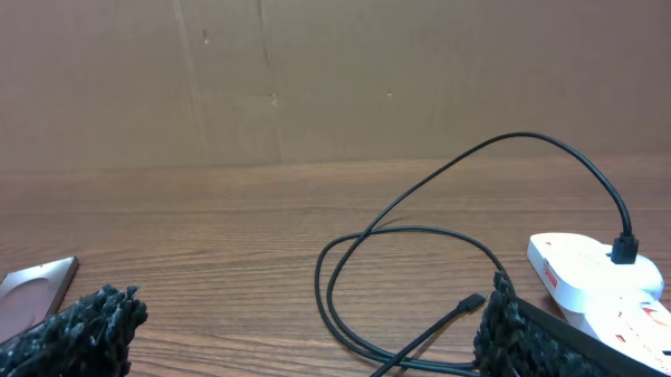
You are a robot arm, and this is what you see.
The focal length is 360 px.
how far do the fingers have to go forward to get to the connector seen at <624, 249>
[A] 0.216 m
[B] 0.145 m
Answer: B
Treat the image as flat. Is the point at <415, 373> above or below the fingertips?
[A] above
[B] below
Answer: B
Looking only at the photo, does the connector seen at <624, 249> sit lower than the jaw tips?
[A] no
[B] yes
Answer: A
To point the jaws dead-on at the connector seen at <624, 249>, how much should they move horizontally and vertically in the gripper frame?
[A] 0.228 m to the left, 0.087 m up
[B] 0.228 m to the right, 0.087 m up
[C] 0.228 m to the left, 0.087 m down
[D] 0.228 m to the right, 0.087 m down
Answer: D
